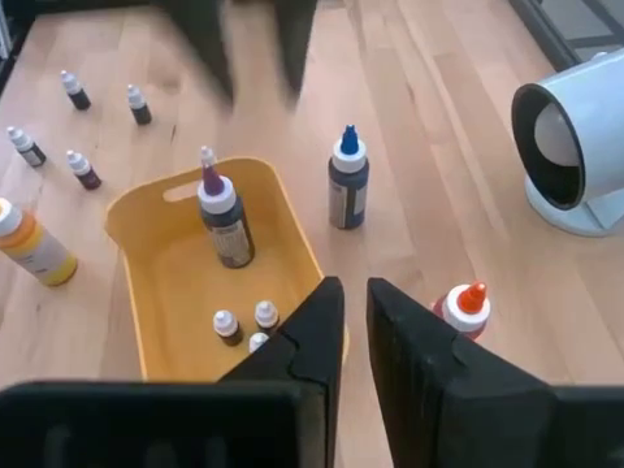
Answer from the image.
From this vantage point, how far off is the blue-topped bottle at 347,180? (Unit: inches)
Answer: The blue-topped bottle at 347,180 lies at roughly 13.9 inches from the camera.
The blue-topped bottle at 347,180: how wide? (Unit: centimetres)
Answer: The estimated width of the blue-topped bottle at 347,180 is 3.3 centimetres.
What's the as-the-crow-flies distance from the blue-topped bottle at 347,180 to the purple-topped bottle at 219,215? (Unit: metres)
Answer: The purple-topped bottle at 219,215 lies at a distance from the blue-topped bottle at 347,180 of about 0.109 metres.
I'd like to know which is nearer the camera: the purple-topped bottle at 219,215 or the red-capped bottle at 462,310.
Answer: Comparing how far the purple-topped bottle at 219,215 and the red-capped bottle at 462,310 are from the camera, the nearer is the red-capped bottle.
